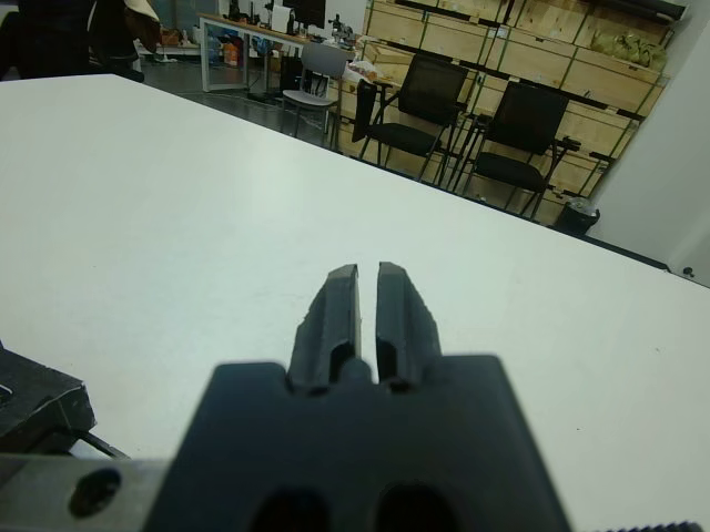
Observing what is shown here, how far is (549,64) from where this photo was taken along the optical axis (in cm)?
201.3

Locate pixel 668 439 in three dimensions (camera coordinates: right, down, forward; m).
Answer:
(0.223, 0.115, 0.237)

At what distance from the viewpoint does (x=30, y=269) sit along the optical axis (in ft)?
0.760

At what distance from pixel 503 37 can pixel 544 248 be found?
2.287 m

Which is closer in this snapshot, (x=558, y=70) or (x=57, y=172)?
(x=57, y=172)

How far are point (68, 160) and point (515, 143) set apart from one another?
7.531ft

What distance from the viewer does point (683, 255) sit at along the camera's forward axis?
198.0cm

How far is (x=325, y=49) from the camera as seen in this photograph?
7.458 feet

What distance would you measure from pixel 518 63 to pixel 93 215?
254.2cm

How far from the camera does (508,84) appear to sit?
204.9 cm

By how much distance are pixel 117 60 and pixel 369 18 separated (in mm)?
1659

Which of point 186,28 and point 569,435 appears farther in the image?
point 186,28

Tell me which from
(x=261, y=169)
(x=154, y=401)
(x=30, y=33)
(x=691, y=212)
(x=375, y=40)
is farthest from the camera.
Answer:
(x=375, y=40)

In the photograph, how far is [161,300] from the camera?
0.236 metres

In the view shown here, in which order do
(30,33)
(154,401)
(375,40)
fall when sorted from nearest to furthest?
(154,401)
(30,33)
(375,40)

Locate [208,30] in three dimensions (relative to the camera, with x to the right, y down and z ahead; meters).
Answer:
(-1.442, -2.318, 2.959)

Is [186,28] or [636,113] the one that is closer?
[636,113]

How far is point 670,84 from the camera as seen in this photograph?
5.724 feet

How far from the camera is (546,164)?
2.177 m

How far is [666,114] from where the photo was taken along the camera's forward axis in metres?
1.805

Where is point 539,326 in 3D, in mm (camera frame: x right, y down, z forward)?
(164, 40, 312)

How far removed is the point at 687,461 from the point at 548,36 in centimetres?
255.1

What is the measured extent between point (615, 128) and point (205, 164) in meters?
2.488
